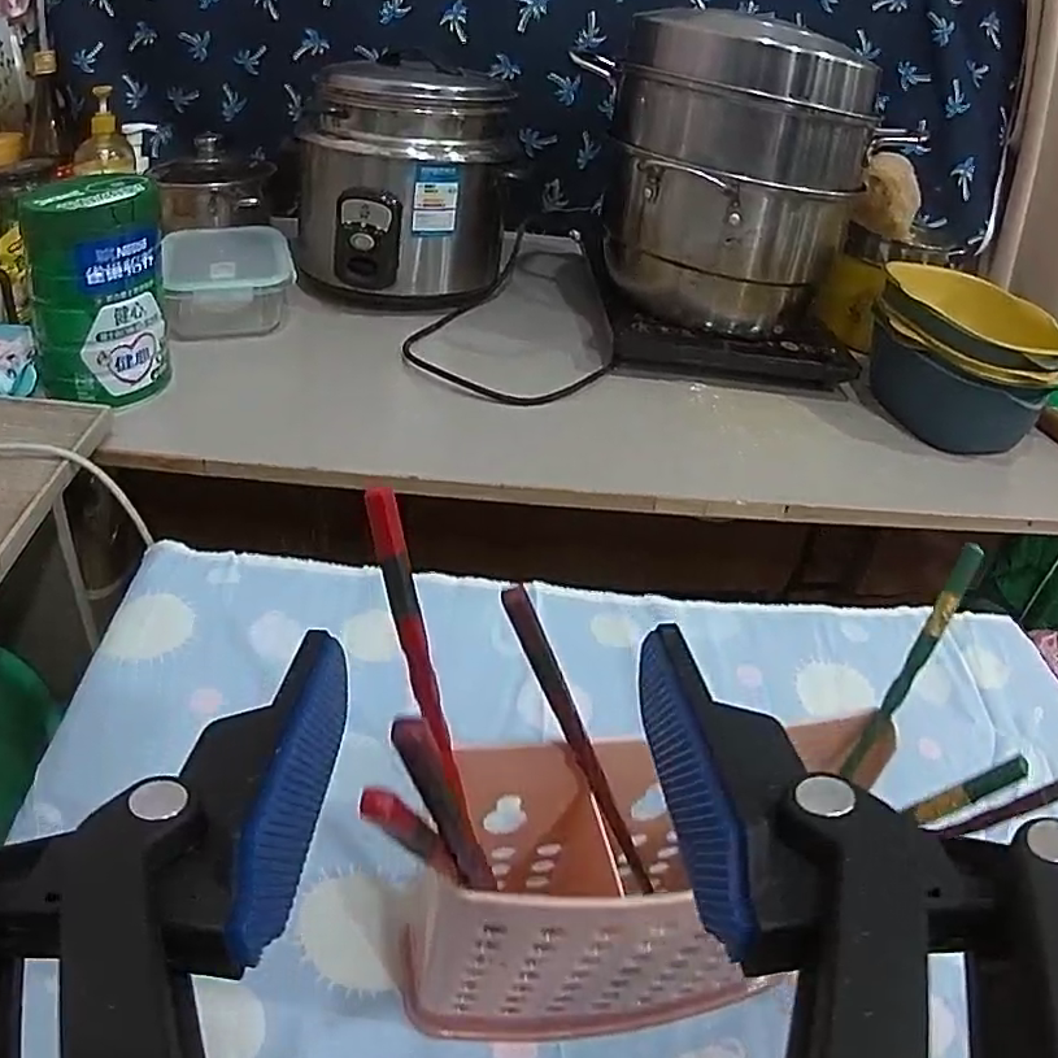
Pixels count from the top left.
nearer the camera? the green chopstick at (927, 645) or the pink perforated basket at (592, 943)
pink perforated basket
Quick one: is the rice cooker at (403, 196) under 17 centimeters wide?
no
Work out how far the steamer pot at (738, 164) is from the camera's viewpoint. Answer in centimeters. Number only.
71.2
How far away from the viewer does the red chopstick at (403, 618) sit, in centimeters? Number only.
23.4
The rice cooker at (403, 196) or the dark chopstick at (565, 710), which one's closer?
dark chopstick
